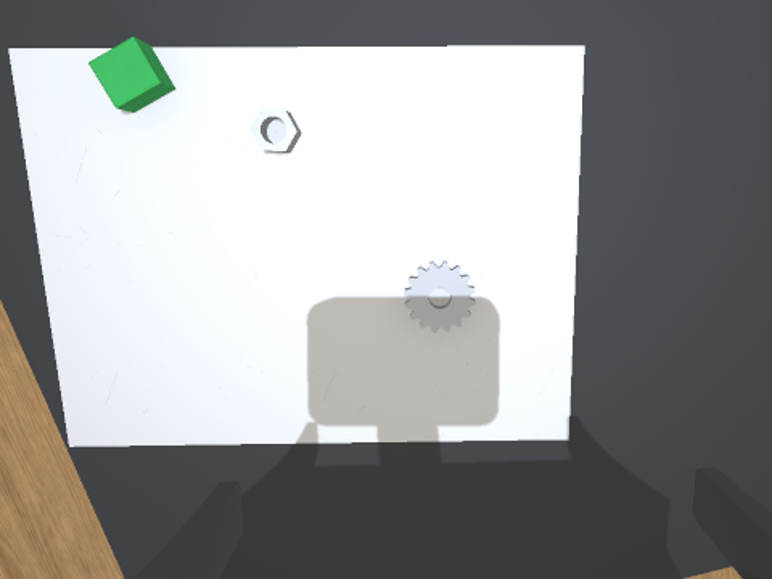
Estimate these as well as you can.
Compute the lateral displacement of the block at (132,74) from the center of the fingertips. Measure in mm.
left by 187 millimetres
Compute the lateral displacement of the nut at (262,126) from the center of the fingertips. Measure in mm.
left by 114 millimetres
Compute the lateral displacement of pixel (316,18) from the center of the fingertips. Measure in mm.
left by 78 millimetres
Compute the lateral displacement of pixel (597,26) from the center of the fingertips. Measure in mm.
right by 103 millimetres
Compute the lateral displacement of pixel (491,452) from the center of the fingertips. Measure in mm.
right by 40 millimetres
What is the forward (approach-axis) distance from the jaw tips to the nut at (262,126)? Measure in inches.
approx. 9.7 inches
